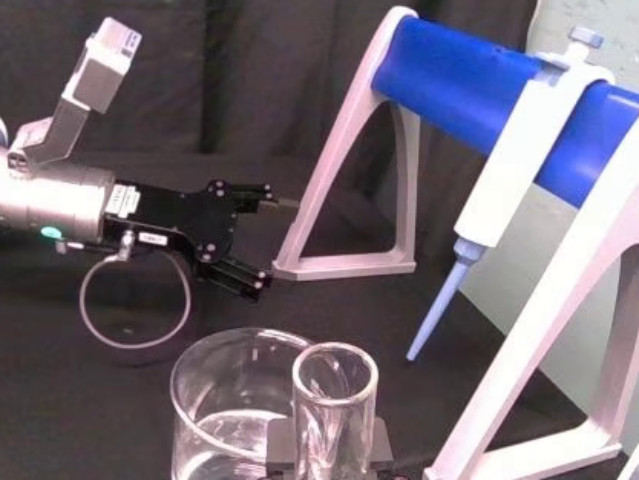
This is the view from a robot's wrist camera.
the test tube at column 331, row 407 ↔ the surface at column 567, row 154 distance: 12 inches
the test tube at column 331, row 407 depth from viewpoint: 5 inches
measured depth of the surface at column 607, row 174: 13 inches
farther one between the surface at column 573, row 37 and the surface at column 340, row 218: the surface at column 340, row 218
